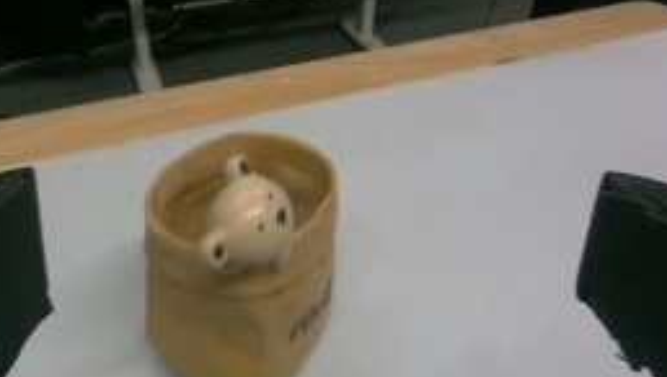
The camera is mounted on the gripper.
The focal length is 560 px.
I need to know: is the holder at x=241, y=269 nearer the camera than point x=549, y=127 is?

Yes

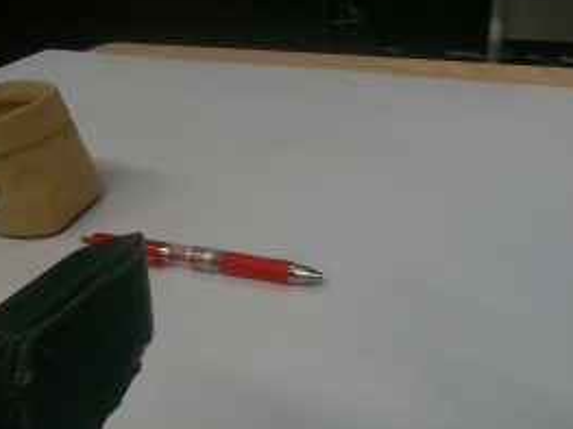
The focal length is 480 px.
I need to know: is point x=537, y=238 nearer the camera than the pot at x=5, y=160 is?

Yes

